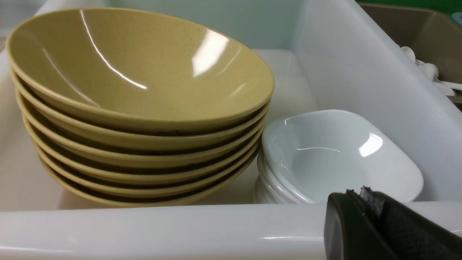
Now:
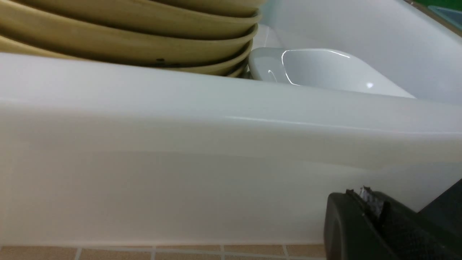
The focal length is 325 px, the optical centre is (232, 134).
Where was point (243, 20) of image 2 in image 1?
[253, 119]
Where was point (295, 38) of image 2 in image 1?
[315, 69]
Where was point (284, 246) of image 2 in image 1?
out of view
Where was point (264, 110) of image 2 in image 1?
[259, 234]
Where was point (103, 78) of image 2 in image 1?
[152, 222]
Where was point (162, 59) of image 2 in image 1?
[191, 163]
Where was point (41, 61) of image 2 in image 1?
[113, 213]
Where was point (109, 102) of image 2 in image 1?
[157, 245]
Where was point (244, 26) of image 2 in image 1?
[254, 122]
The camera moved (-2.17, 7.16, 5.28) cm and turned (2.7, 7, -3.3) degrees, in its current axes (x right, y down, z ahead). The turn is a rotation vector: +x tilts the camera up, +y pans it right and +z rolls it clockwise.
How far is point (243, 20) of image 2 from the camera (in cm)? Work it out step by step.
Match in image 1: (253, 119)
Lens distortion: small
Without the rotation = (253, 119) rotated by (-2.7, -7, 3.3) degrees = (214, 134)
Parallax in y = 134 - 20 = 114 px
Pixels from centre = 134 - 134 = 0 px
Depth = (focal length · move down - pixels from centre · move ahead) / parallax = (325 · 7.16 - 0 · 5.28) / 114 = (2327 - 0) / 114 = 2327 / 114 = 20.4 cm
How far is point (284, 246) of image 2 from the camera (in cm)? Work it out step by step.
Match in image 1: out of view, so can't triangulate
Depth by eye ≈ 24.2 cm
